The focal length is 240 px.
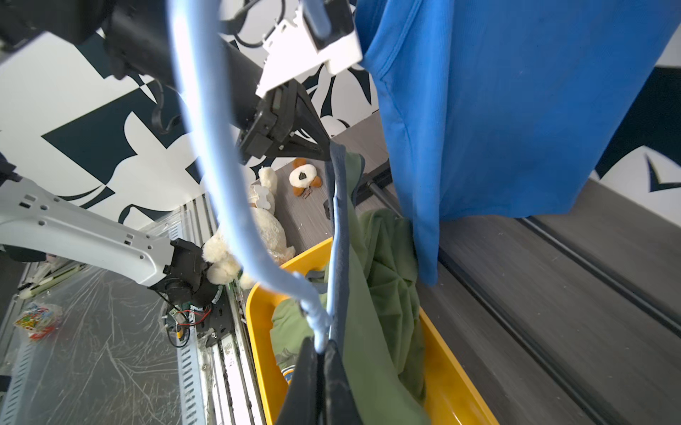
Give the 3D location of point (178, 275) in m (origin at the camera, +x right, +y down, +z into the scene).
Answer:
(-0.246, 0.093, 0.391)

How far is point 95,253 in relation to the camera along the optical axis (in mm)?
323

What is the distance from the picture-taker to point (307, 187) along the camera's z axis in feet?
2.004

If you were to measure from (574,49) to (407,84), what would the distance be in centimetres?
16.4

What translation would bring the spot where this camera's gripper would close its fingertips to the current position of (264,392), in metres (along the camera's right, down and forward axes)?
(-0.088, 0.178, 0.233)

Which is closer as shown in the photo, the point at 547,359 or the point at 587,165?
the point at 547,359

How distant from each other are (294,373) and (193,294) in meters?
0.439

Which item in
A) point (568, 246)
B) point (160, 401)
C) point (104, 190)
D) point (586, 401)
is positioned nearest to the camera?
point (586, 401)

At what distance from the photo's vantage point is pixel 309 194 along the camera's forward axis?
1.982 ft

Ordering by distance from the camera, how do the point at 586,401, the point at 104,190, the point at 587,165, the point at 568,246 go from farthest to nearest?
the point at 104,190, the point at 568,246, the point at 587,165, the point at 586,401

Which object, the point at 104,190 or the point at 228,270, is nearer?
the point at 228,270

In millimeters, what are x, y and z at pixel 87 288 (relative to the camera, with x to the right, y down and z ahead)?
(-607, 176, 601)

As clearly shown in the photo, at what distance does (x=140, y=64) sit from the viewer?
0.615ft

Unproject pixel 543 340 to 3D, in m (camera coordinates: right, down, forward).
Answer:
(0.309, 0.169, 0.340)

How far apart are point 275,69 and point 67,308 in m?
0.778

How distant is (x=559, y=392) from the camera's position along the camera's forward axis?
307mm

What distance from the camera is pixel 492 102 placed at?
244 mm

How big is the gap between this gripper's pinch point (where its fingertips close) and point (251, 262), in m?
0.061

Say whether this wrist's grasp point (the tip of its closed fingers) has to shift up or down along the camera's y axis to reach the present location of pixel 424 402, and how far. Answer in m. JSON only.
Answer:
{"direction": "down", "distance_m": 0.190}

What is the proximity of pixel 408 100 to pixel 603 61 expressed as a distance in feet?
0.658

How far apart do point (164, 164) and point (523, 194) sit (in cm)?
77.2

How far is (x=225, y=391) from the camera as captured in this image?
0.085m

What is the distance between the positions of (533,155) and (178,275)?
55.9 cm

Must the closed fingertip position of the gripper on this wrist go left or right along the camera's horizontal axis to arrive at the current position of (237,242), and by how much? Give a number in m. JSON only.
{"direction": "left", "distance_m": 0.020}

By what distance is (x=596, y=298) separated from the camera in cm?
35.2

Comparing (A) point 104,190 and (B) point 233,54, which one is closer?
(B) point 233,54

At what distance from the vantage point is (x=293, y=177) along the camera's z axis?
24.06 inches
